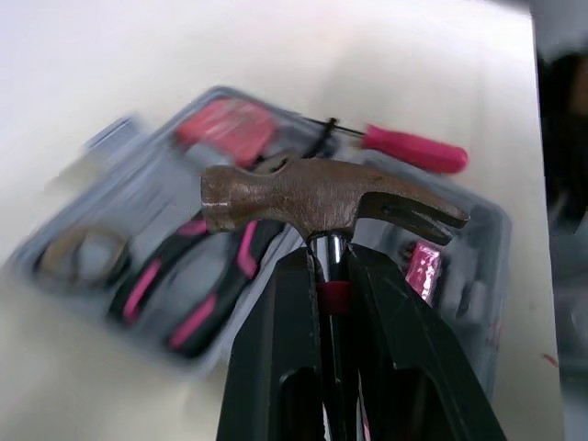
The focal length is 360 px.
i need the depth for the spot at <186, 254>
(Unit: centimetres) Approx. 20.2 cm.
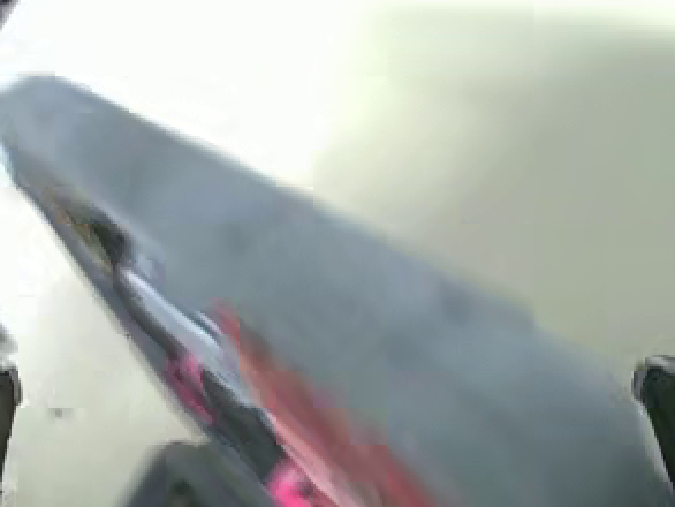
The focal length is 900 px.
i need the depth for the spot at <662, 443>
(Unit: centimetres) Approx. 9.3 cm.
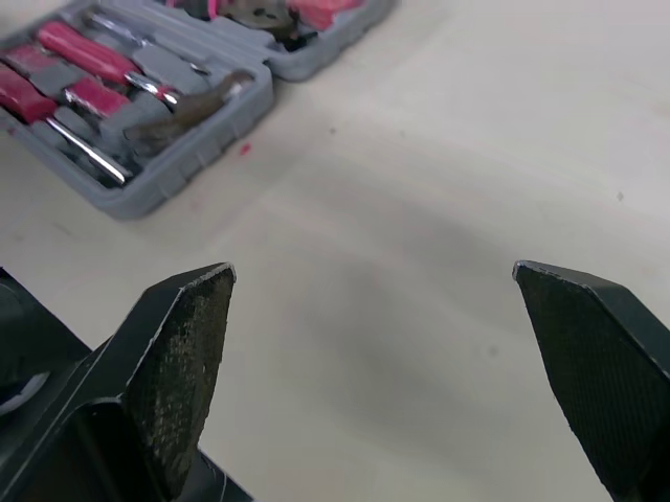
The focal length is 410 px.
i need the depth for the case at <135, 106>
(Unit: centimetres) Approx. 22.9 cm.
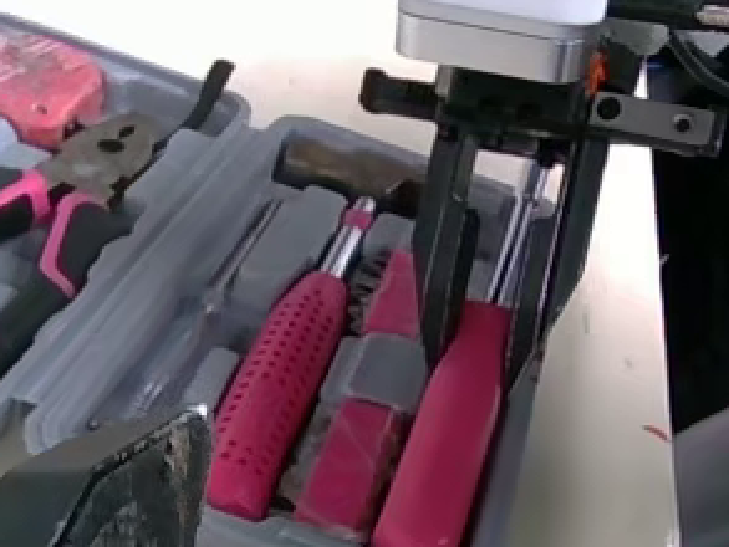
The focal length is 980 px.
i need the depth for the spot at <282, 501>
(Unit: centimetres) Approx. 24.3 cm.
